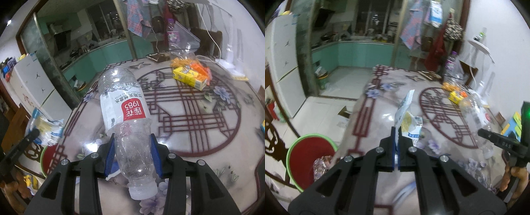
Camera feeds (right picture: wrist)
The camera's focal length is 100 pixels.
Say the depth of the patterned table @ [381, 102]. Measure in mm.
around 380 mm

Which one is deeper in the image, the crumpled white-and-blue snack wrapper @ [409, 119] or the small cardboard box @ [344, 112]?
the small cardboard box

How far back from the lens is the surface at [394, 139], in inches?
around 3.8 in

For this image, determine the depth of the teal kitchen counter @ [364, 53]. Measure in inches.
around 88.4 in

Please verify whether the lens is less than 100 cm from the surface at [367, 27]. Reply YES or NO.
NO

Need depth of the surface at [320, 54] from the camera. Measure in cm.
around 136.3 cm

